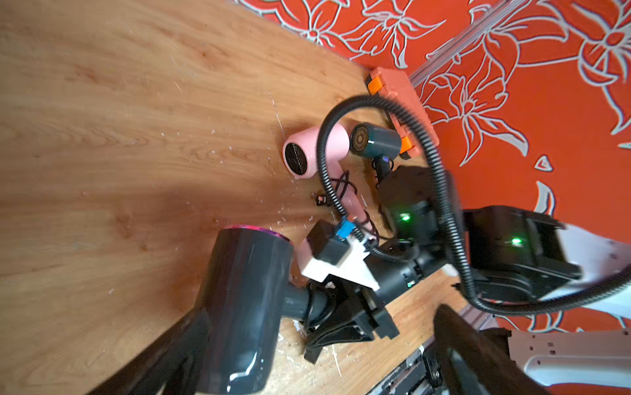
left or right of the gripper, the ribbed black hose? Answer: right
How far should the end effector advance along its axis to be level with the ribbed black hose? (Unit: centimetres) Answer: 8.6 cm
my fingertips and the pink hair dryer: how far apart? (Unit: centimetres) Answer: 29.1 cm
